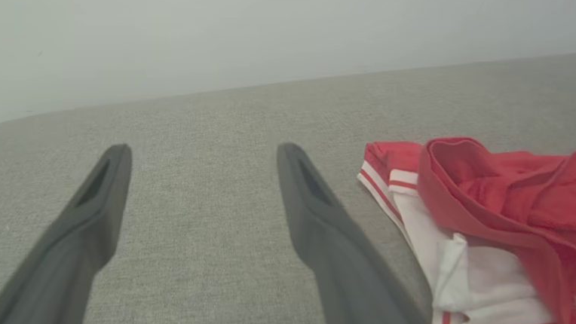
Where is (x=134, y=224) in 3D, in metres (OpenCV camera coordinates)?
(-0.119, 0.050, 0.275)

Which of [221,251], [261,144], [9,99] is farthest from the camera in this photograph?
[9,99]

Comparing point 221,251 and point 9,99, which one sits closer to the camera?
point 221,251

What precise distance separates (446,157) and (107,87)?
1.990 feet

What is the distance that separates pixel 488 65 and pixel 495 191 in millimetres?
373

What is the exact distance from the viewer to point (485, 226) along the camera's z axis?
207mm

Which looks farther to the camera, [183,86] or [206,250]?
[183,86]

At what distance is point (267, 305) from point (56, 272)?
185 millimetres

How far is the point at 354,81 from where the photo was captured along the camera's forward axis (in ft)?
1.634

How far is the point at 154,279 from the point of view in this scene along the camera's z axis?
0.240 meters

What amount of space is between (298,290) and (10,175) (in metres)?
0.312

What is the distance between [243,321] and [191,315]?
3.1 cm

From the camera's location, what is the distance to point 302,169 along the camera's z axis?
9.8 cm

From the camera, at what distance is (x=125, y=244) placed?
10.28 inches

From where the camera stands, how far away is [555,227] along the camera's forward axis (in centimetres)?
20.8

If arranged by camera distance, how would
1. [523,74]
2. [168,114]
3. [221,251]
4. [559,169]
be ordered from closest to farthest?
1. [559,169]
2. [221,251]
3. [168,114]
4. [523,74]

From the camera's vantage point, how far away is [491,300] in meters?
0.205

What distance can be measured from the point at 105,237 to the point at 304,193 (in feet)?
0.153

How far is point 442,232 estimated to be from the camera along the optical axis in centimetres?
24.8

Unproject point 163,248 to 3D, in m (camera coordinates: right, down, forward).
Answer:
(-0.089, 0.063, 0.259)

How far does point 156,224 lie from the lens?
276 millimetres

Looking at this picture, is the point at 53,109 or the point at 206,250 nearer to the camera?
the point at 206,250

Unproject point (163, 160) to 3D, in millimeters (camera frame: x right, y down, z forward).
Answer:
(-120, 0, 344)
